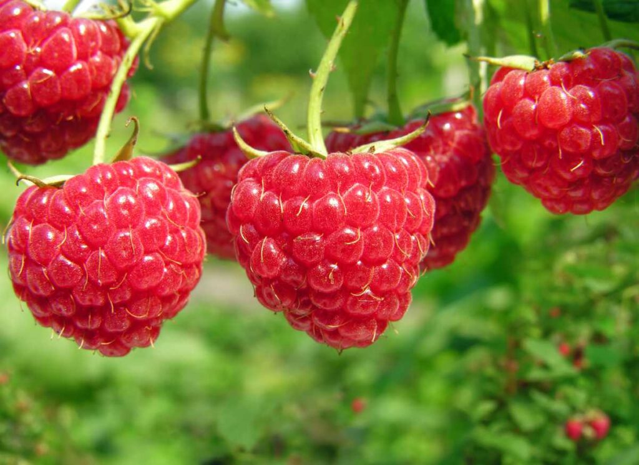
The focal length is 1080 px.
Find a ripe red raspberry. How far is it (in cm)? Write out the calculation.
Position in the image: (334, 239)
Edge pixels: (233, 194), (419, 275)
Span in the image = √((419 - 233)² + (275 - 194)²) = 203 px
True span ≈ 2.1 cm
Depth = focal length × true span / span in the image = 1080 × 2.1 / 203 = 11.2 cm
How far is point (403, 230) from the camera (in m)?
0.11
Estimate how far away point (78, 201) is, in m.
0.12
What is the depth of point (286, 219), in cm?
11.1
